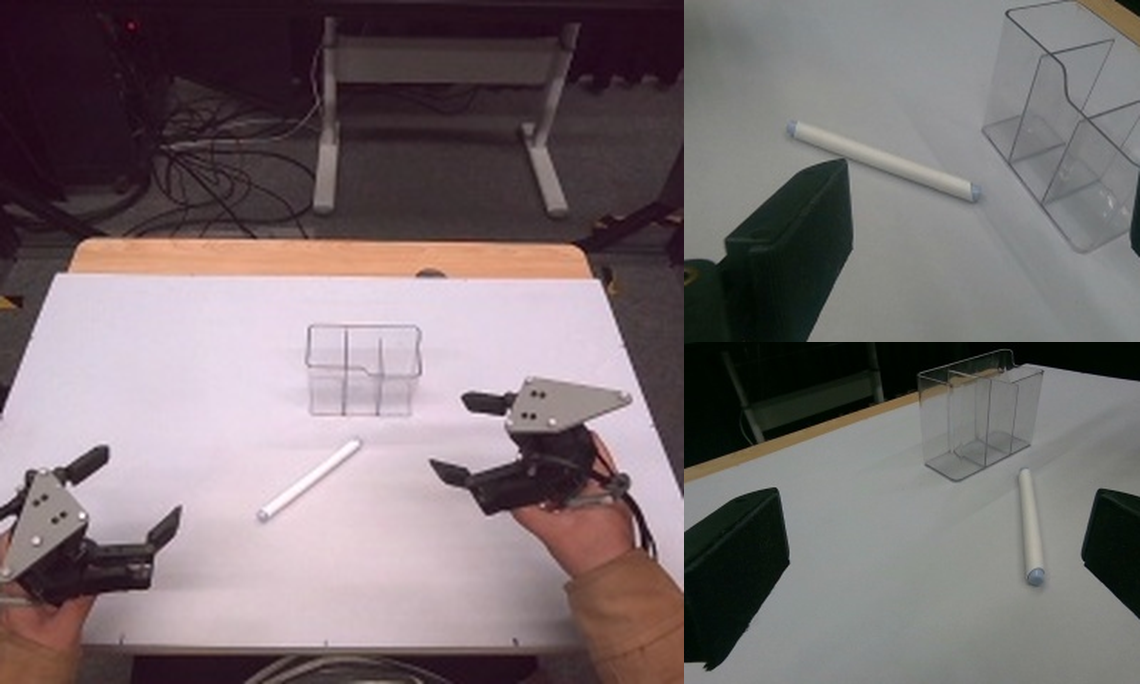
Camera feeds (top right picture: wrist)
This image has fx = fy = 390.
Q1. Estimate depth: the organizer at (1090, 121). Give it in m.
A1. Roughly 0.197 meters from the viewpoint.

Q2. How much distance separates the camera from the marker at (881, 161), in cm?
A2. It's roughly 27.2 centimeters from the lens.

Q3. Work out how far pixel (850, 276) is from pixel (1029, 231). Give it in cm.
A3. Estimated: 11.6 centimeters.

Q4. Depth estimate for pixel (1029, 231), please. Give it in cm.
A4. 25.3 centimeters from the camera.

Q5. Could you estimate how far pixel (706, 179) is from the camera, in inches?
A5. Looks like 10.5 inches.

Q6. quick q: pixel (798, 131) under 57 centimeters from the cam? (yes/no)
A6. yes

